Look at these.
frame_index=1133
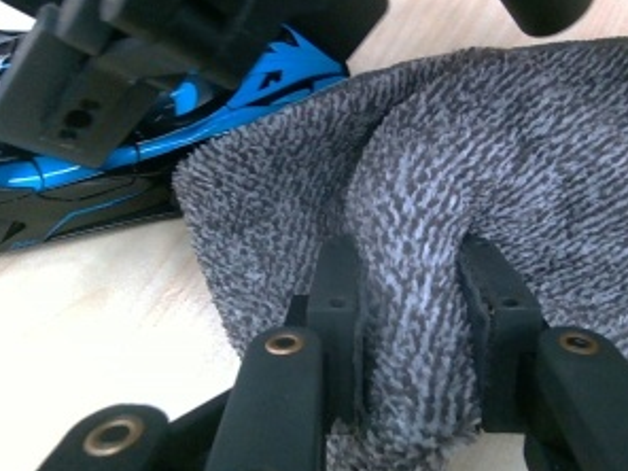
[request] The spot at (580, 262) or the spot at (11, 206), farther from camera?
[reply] the spot at (11, 206)
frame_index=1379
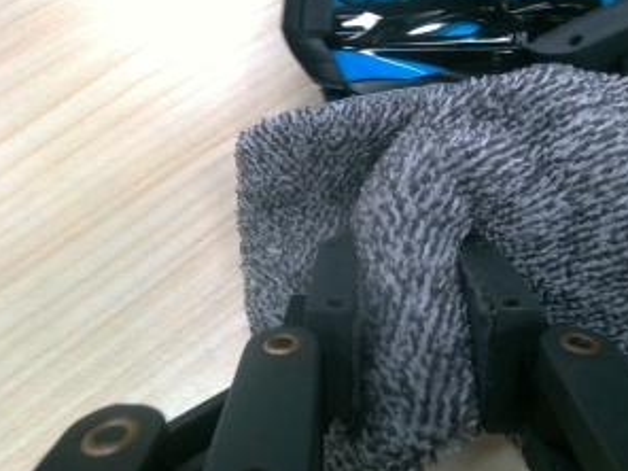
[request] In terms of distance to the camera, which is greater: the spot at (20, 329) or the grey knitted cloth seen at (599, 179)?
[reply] the spot at (20, 329)
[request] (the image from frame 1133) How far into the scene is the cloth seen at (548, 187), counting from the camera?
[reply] roughly 79 mm
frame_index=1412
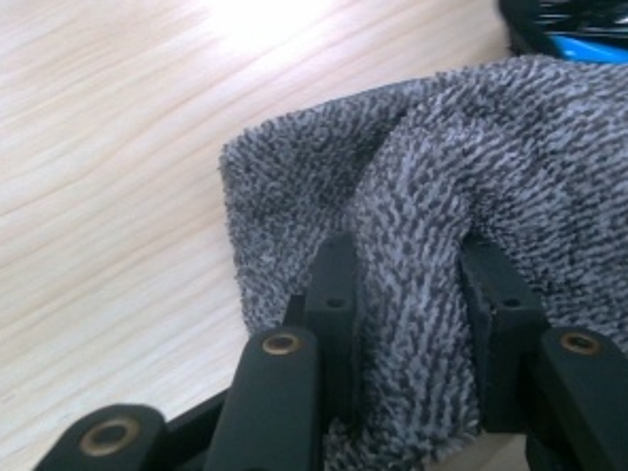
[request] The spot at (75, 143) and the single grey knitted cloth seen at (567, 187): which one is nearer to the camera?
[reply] the single grey knitted cloth seen at (567, 187)
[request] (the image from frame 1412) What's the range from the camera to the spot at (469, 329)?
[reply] roughly 69 mm
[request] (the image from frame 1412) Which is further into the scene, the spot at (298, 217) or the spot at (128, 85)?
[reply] the spot at (128, 85)
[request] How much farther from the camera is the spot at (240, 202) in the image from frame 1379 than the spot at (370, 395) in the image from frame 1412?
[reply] 42 mm
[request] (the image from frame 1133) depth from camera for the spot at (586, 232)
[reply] roughly 78 mm
